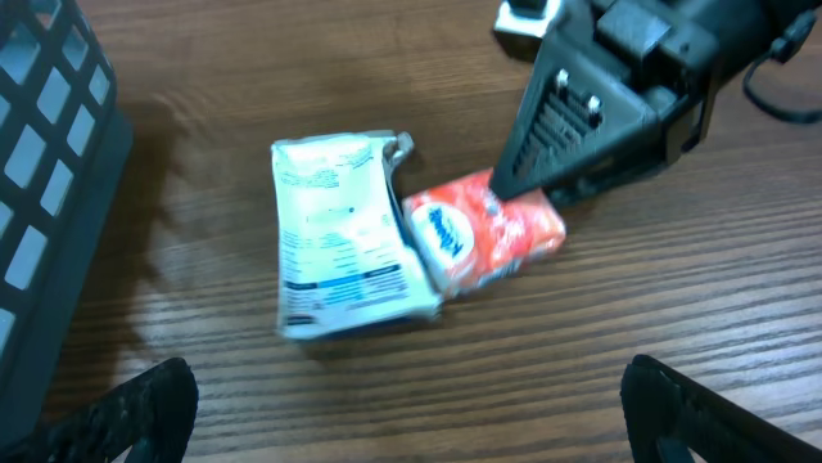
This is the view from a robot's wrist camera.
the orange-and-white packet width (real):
0.073 m
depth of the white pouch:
0.203 m
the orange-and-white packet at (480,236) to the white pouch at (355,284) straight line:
0.068 m
